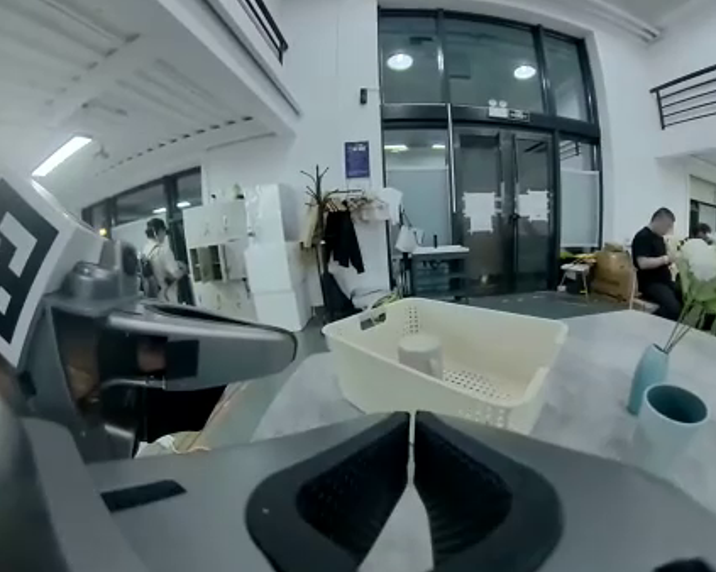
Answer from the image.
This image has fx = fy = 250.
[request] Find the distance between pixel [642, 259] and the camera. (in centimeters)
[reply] 130 centimeters
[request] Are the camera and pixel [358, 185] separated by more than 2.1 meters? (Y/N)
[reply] Y
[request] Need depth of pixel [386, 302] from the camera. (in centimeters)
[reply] 298 centimeters
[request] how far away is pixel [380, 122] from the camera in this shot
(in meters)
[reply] 2.85 meters
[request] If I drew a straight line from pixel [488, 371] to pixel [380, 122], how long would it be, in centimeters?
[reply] 324 centimeters
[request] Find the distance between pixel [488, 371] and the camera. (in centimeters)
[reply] 45 centimeters
